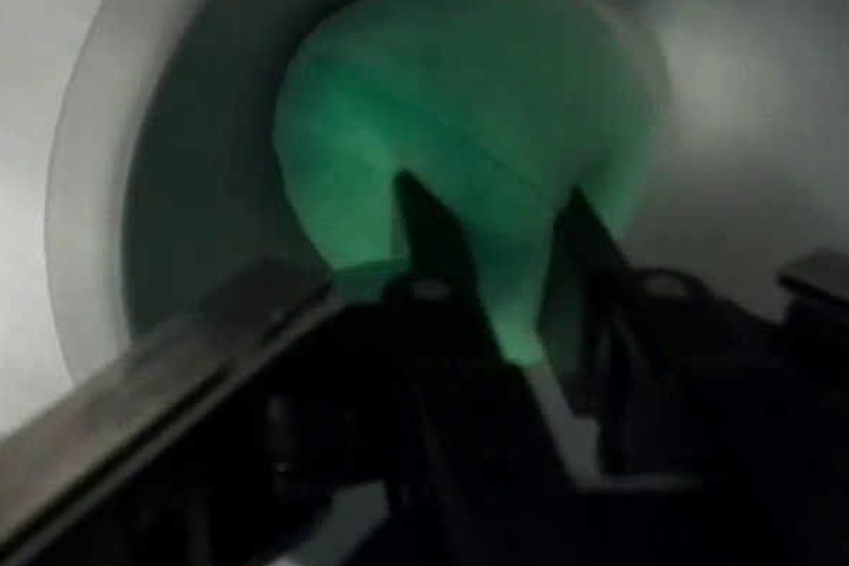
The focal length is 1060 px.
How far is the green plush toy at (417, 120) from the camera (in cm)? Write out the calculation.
Real size ≈ 5.5 cm
Endpoints: (287, 64), (632, 214)
Apparent size = √((632 − 287)² + (214 − 64)²) = 376 px
Depth = focal length × real size / apparent size = 1060 × 5.5 / 376 = 15.5 cm
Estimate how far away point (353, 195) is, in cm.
15.6
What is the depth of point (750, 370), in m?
0.105
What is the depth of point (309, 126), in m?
0.153
